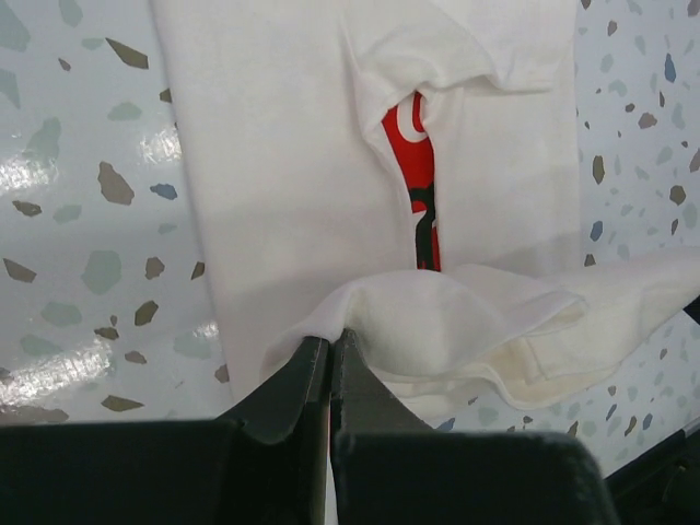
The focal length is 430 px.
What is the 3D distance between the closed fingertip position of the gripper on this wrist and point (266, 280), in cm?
8.9

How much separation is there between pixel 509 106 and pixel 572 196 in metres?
0.082

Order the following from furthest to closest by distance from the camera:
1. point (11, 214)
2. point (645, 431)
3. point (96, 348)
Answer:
point (645, 431), point (96, 348), point (11, 214)

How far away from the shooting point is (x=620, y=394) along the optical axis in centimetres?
36.2

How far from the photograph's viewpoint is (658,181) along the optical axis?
0.340 m

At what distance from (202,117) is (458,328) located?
15.4 cm

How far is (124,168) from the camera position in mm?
196

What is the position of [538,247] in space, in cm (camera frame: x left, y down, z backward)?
(-12.6, -1.3, -29.4)

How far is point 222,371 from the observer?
228mm

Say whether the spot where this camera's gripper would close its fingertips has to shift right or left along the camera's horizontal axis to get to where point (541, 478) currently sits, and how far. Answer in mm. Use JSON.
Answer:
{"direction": "right", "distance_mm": 22}

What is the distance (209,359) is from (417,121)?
17.5 cm

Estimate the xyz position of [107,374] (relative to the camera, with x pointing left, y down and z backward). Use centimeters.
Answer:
(12.2, 5.3, -20.6)

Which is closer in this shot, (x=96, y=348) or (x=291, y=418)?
(x=291, y=418)

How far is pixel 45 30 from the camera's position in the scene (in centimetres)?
17.7

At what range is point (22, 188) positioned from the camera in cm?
18.2

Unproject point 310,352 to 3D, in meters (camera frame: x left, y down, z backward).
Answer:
(0.013, 0.023, -0.114)

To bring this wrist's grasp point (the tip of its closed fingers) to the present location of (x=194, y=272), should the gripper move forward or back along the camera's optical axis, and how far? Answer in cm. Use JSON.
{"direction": "forward", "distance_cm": 6.6}

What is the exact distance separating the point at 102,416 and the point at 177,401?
0.114ft

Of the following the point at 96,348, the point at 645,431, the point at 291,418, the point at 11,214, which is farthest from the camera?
the point at 645,431

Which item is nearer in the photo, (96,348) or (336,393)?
(336,393)

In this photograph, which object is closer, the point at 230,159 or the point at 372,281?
the point at 372,281

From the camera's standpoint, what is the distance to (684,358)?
0.391 metres

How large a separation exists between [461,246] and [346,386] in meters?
0.194

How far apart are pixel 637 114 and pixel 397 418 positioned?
348 mm

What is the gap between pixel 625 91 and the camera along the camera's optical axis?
31.0 centimetres

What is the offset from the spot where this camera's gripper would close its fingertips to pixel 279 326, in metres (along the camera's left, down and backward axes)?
(0.034, 0.008, -0.084)

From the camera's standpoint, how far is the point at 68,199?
0.189 meters
